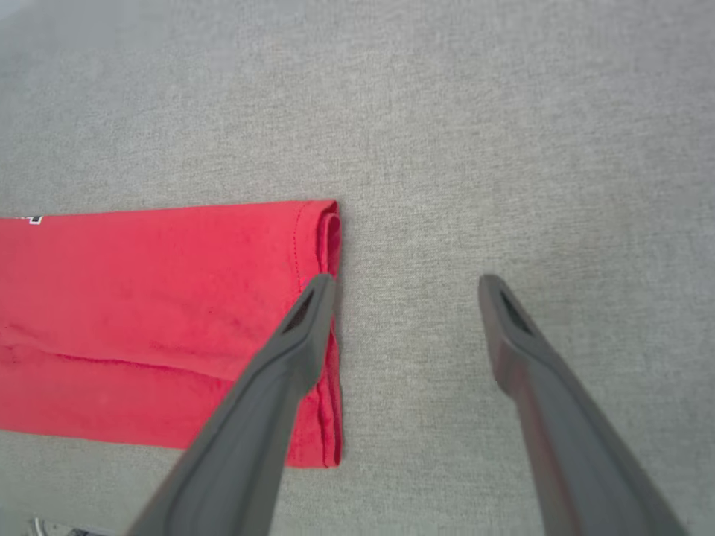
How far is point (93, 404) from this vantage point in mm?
242

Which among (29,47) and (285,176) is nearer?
(285,176)

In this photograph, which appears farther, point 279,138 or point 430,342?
point 279,138

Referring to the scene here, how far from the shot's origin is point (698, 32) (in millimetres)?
154

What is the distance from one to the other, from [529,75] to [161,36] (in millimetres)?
272

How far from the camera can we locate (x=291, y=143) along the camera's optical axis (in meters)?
0.22

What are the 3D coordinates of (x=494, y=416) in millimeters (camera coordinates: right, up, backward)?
(64, -70, -164)

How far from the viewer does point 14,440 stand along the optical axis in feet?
0.89

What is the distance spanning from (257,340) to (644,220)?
0.20 meters

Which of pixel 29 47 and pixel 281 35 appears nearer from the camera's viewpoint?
pixel 281 35

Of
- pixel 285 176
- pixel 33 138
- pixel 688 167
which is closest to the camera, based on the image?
pixel 688 167

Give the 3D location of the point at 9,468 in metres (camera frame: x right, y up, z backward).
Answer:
(-0.250, -0.144, -0.274)

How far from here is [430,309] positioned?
0.18m

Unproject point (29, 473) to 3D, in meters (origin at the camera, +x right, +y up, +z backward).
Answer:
(-0.228, -0.143, -0.265)

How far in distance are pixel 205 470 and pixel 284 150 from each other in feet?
0.61

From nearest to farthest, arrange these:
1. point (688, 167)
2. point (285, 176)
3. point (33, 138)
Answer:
1. point (688, 167)
2. point (285, 176)
3. point (33, 138)

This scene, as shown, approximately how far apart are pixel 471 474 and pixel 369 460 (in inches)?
1.99

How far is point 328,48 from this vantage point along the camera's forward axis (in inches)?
8.77

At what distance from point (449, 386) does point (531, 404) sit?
0.11 metres

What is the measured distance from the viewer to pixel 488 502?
162 mm

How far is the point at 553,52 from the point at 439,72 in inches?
2.36

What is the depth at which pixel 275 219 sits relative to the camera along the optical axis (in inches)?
7.97

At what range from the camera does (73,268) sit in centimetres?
26.0
